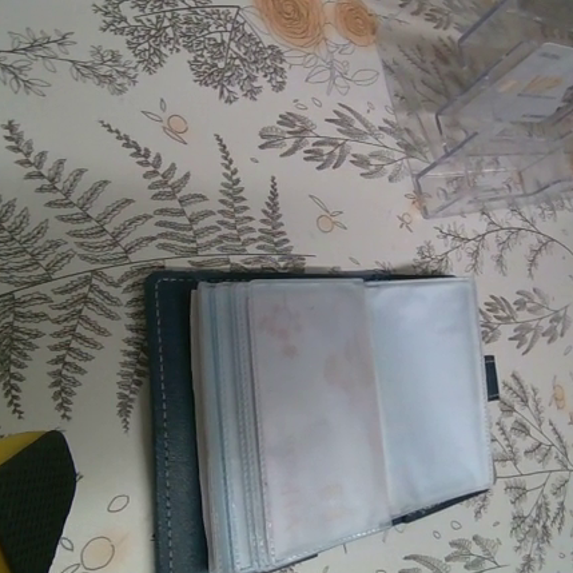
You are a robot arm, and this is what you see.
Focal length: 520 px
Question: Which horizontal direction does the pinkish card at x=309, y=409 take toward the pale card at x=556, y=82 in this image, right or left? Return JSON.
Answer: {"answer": "right"}

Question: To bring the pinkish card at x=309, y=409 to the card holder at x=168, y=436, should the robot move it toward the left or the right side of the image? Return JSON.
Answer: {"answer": "left"}

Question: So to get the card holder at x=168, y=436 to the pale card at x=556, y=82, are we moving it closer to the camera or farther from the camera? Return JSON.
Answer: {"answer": "farther"}

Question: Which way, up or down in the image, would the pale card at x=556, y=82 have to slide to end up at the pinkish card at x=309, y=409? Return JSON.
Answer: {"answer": "down"}

